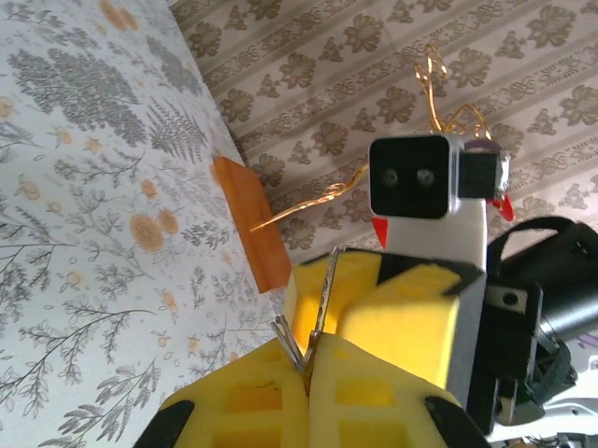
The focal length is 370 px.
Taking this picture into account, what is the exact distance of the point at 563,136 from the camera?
61.4 cm

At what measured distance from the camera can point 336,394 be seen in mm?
70

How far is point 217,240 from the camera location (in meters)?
0.462

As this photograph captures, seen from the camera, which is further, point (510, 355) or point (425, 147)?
point (425, 147)

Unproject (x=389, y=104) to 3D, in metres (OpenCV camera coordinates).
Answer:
(0.158, -0.219, 0.659)

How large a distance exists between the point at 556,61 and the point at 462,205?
0.603 metres

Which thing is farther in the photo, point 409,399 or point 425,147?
point 425,147

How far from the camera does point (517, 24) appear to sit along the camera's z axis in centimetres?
60.1

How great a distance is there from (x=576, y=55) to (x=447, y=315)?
0.701 meters

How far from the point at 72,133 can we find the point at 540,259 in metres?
0.362

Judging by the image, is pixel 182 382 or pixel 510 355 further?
pixel 182 382

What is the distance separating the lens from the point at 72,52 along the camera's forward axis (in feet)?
1.151

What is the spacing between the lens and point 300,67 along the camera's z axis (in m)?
0.680

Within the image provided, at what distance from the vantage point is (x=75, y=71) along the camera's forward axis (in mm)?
344

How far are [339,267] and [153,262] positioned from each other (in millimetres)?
237

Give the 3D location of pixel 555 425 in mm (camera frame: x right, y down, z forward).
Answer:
(269, 213, 383)

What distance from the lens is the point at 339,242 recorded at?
715mm

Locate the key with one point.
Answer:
(323, 297)
